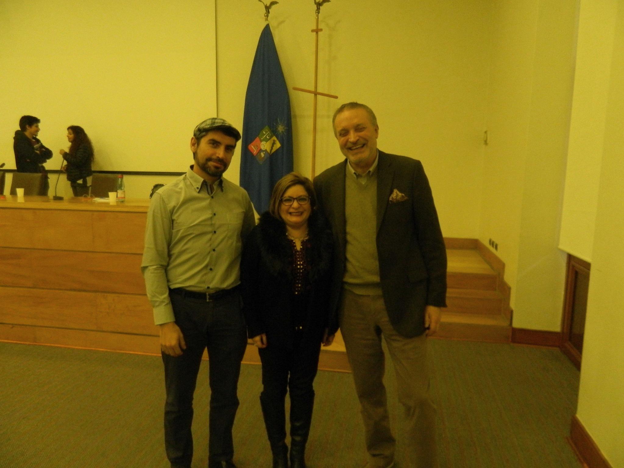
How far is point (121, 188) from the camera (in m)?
3.498
